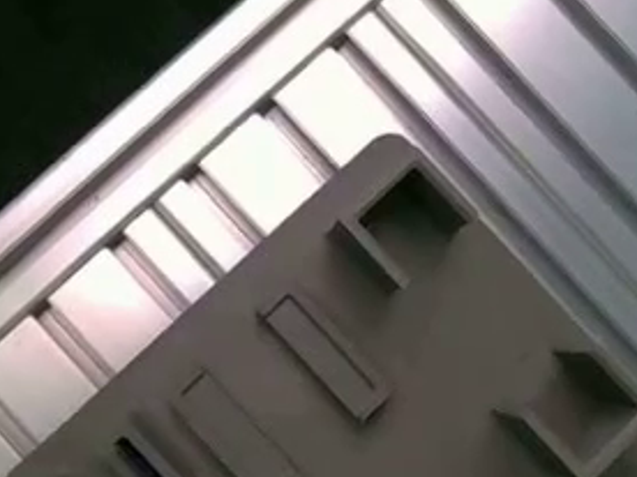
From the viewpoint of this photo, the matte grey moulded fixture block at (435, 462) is thirty-five centimetres away.
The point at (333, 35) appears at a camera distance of thirty-seven centimetres.
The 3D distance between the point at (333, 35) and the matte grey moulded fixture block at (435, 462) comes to seventeen centimetres.
